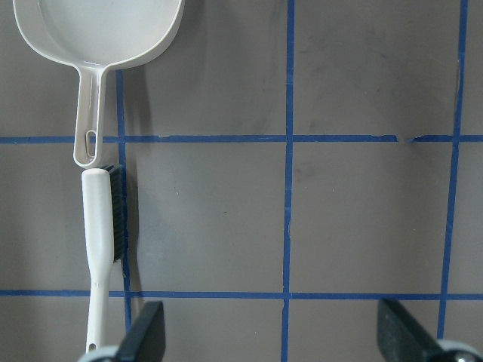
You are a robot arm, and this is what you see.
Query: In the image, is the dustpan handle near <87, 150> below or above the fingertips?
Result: In the image, the dustpan handle near <87, 150> is above the fingertips.
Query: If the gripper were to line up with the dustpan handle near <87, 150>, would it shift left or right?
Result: The answer is left.
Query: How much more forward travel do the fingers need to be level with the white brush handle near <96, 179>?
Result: Something like 0.307 metres.
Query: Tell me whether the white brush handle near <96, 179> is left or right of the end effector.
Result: Left, judging by the image.
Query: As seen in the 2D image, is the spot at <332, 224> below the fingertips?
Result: No.
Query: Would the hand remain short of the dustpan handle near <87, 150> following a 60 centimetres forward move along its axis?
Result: No
